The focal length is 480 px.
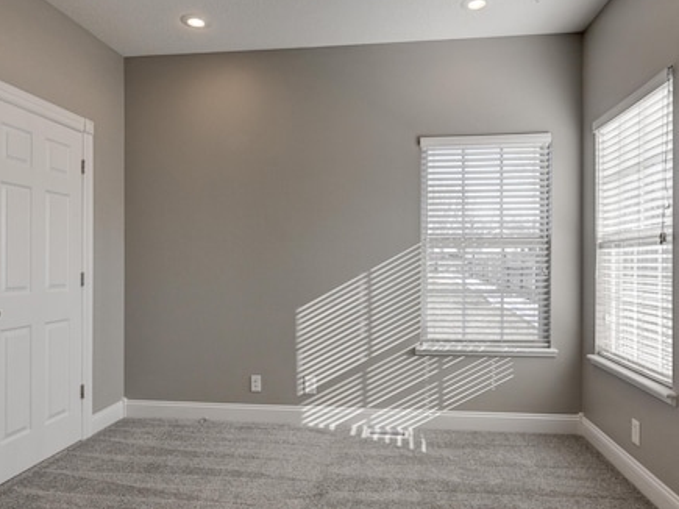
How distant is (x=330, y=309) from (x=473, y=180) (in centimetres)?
140

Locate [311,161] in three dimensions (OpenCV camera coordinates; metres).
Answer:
(-0.21, -0.69, 3.57)

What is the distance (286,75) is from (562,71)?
1.97m

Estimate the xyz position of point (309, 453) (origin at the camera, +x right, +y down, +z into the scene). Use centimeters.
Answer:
(-19, 125, 310)

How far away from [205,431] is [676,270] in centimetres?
301

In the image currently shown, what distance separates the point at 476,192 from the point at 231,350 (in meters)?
2.15

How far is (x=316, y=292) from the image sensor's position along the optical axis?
11.8 ft

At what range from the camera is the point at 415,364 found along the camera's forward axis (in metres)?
3.52

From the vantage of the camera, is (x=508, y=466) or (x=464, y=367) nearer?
(x=508, y=466)

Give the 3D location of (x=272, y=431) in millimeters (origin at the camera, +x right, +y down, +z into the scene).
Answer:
(-473, 1248, 3472)

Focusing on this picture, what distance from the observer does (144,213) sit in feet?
12.3

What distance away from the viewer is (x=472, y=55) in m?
3.41

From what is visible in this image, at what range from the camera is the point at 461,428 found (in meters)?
3.49

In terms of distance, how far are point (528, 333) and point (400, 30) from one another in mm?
2280

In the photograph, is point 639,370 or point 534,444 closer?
point 639,370

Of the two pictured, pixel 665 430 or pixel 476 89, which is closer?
pixel 665 430

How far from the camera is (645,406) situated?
2.51m

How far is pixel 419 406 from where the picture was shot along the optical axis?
3535 mm

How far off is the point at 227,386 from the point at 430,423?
153cm

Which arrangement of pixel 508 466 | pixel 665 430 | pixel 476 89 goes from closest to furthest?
1. pixel 665 430
2. pixel 508 466
3. pixel 476 89

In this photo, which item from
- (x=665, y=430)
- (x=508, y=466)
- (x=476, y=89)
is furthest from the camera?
(x=476, y=89)

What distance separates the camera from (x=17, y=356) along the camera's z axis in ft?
9.10

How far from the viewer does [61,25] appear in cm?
307
